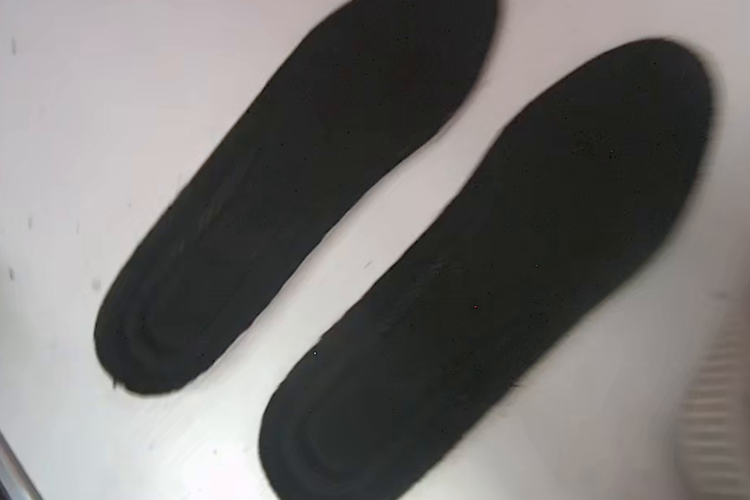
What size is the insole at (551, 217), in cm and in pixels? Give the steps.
Physical span ≈ 25.0 cm
Endpoints: (277, 492), (703, 66)
Apparent span = √((703 - 277)² + (492 - 66)²) = 602 px
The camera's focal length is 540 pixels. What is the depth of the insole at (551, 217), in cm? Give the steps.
Distance from the camera = focal length · physical span / apparent span = 540 · 25.0 / 602 = 22.4 cm
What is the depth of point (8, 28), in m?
0.29
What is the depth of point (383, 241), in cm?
24.2
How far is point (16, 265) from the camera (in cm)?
26.2
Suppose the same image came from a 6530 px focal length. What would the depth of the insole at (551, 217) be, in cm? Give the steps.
Distance from the camera = focal length · physical span / apparent span = 6530 · 25.0 / 602 = 271.2 cm
